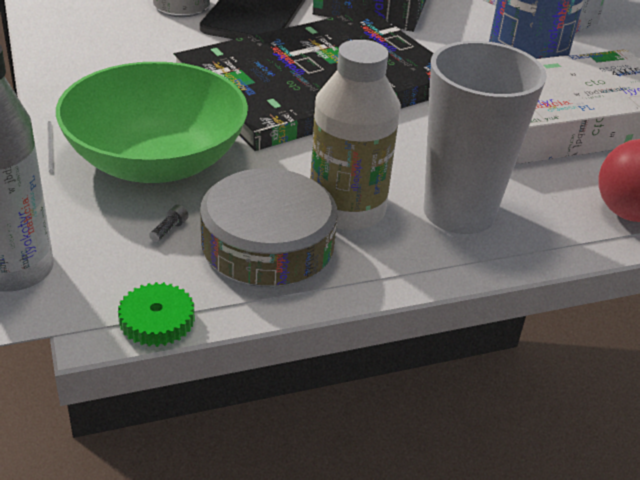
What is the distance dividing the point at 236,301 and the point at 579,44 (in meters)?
0.47

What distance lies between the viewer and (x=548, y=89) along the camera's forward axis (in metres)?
0.70

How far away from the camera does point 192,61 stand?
0.73m

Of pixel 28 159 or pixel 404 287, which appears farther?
pixel 404 287

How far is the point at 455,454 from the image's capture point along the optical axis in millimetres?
1568

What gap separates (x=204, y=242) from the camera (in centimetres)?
55.2

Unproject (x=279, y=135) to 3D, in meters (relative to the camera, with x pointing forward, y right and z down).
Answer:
(0.666, -0.030, -0.078)

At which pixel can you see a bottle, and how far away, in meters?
[356, 135], 0.550 meters

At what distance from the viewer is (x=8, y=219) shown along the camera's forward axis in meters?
0.50

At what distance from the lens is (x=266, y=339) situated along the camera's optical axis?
520mm

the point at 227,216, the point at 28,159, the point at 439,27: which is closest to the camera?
the point at 28,159

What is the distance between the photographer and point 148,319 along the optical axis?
0.51 metres

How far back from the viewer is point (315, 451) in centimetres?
155.3

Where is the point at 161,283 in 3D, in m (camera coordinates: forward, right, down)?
(0.529, -0.093, 0.026)

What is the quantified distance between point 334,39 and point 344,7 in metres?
0.08

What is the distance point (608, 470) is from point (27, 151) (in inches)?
52.77

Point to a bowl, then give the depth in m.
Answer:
(152, 119), 0.672 m

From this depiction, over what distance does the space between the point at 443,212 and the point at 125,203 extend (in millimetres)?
213
